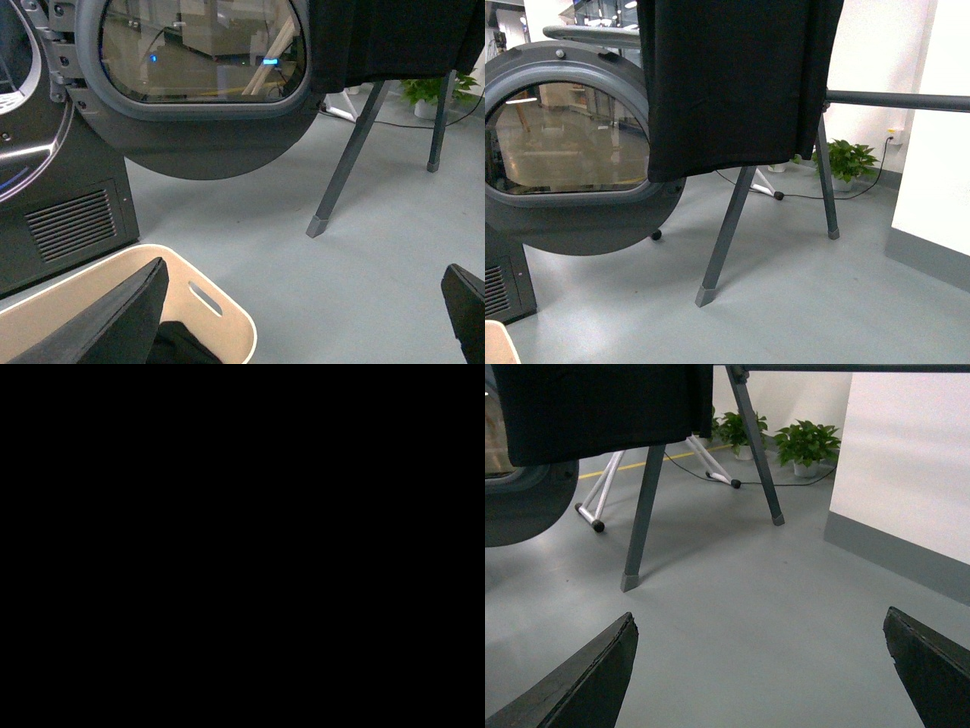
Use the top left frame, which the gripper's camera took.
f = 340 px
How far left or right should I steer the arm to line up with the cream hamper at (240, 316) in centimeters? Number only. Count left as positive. 5.3
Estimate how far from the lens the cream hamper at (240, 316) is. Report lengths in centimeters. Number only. 46.3
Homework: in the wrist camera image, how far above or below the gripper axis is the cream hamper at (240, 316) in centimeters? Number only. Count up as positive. -29.2
